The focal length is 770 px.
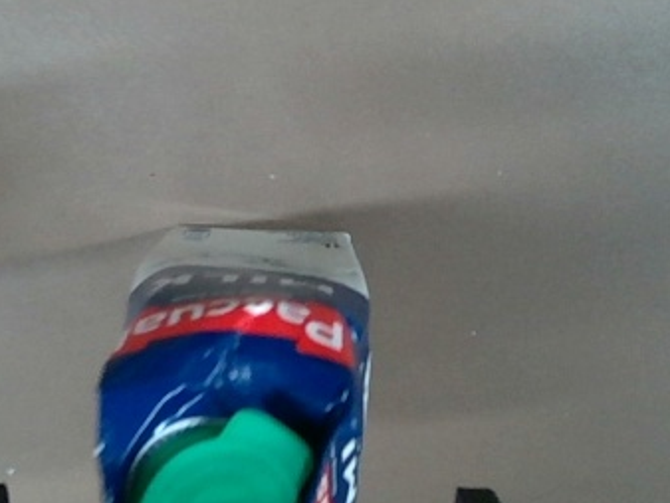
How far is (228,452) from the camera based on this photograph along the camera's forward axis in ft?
0.423

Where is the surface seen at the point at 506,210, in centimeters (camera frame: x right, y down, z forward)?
(7.0, -1.7, 32.3)

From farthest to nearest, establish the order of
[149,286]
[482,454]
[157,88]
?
[482,454] → [157,88] → [149,286]

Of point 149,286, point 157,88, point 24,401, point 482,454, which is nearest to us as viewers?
point 149,286

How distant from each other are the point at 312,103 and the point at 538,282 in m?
0.121

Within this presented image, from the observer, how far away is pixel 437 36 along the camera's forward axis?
307 millimetres

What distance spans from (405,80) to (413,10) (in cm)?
2.7

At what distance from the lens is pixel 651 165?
1.065 feet

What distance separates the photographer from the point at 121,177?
0.307 meters

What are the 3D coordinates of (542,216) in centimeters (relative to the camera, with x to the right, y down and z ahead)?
(8.5, -1.5, 32.5)

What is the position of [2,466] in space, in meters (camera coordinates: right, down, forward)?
(-0.146, 0.094, 0.327)

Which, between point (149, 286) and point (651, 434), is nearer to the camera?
point (149, 286)

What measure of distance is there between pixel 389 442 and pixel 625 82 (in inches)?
7.08

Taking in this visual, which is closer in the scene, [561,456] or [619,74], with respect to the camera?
[619,74]

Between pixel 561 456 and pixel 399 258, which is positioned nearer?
pixel 399 258

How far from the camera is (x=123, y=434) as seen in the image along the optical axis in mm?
135

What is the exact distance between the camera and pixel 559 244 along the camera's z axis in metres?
0.328

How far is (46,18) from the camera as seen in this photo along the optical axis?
29.3 cm

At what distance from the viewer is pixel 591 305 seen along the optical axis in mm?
334

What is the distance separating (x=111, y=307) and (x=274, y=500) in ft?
0.675

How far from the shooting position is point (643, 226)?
33.0cm

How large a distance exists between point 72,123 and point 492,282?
0.607ft

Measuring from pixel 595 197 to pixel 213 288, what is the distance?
21.2 centimetres
